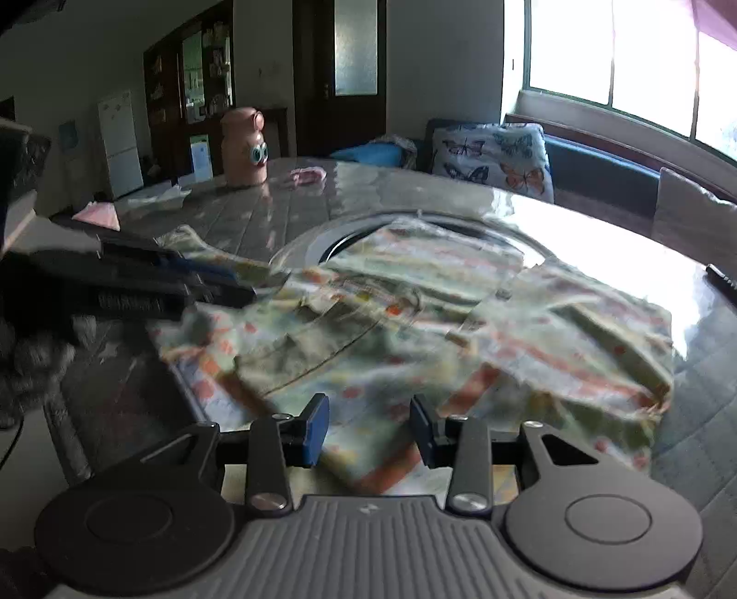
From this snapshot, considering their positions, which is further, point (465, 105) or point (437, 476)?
point (465, 105)

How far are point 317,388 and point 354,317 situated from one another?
6.4cm

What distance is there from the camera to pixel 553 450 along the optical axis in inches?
2.94

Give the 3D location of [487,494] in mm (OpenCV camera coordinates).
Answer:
(23, 34, 58)

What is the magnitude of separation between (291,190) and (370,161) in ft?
3.583

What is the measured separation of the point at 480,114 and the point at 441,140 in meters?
0.400

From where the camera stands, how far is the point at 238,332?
227 mm

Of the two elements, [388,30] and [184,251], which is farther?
[388,30]

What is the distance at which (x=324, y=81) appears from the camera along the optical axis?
7.691 ft

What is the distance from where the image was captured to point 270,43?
210.9 cm

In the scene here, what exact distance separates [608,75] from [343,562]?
2912 mm

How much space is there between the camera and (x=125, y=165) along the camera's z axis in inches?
131.58

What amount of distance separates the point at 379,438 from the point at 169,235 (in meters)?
0.390

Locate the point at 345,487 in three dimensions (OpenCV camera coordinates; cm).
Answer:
(-1.0, 7.4, 13.8)

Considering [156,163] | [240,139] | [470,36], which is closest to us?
[240,139]

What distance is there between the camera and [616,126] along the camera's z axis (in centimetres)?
161.6

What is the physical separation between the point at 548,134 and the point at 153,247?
7.628 ft

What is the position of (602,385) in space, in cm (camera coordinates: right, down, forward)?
(15.6, 4.4, 18.7)

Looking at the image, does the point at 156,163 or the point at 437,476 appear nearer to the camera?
the point at 437,476

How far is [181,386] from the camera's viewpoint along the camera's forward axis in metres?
0.183

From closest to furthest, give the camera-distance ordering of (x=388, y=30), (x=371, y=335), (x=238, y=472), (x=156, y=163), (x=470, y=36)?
(x=238, y=472) → (x=371, y=335) → (x=470, y=36) → (x=388, y=30) → (x=156, y=163)

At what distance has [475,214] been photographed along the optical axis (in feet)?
1.471

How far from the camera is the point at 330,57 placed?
219.2 centimetres
